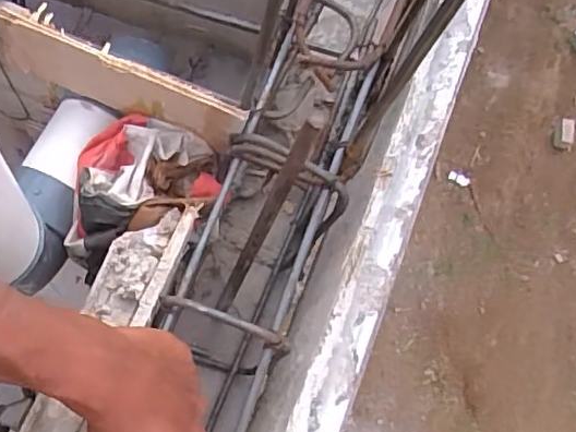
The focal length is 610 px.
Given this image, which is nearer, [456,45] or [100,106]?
[100,106]

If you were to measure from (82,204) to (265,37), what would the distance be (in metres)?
0.176

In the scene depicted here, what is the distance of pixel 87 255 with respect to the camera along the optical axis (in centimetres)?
45.2

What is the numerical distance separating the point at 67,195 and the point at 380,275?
0.240 metres

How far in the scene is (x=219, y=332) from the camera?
56.8 cm

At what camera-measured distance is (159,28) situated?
664mm

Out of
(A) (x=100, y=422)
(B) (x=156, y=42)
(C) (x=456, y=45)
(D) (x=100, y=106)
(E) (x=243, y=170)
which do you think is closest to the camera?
(A) (x=100, y=422)

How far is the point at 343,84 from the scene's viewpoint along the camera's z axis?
673 mm

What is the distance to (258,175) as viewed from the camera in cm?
63.1

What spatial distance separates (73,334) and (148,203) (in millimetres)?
156

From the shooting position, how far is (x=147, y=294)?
40.2 cm

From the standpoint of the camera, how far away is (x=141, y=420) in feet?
1.081

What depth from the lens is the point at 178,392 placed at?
364 mm

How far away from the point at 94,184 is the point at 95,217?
25mm

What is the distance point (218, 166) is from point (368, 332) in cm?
16.5

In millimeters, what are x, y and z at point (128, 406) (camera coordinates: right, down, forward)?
(-86, 103, 325)

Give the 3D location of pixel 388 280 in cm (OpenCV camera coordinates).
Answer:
(6.4, 4.4, 45.7)

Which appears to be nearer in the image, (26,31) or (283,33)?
(26,31)

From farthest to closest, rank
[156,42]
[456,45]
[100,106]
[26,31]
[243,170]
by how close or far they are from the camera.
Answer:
[156,42]
[243,170]
[456,45]
[100,106]
[26,31]

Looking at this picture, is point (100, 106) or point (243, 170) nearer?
point (100, 106)

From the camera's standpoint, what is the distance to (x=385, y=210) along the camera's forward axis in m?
0.480

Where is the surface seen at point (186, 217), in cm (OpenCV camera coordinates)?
(-7.2, 0.1, 42.8)

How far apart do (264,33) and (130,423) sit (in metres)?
0.245
